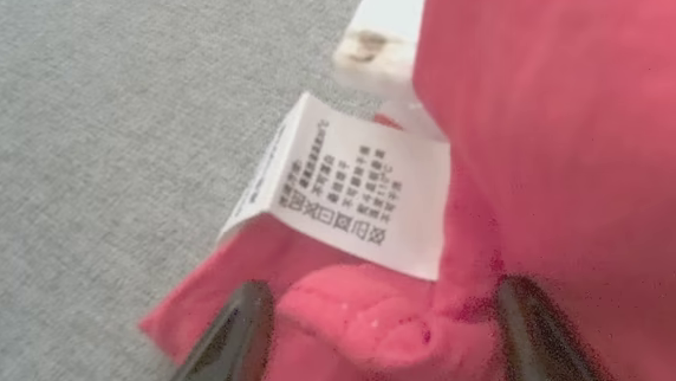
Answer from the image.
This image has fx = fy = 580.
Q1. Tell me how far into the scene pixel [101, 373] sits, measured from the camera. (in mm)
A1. Approx. 111 millimetres

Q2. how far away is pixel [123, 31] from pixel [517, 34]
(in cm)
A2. Approx. 15.2 centimetres

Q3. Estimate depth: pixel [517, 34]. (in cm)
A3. Approx. 7.0 centimetres

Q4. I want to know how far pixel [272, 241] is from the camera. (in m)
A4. Approx. 0.106 metres

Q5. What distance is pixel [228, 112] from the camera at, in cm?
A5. Approx. 15.6 centimetres

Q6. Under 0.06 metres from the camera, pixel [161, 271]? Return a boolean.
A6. False

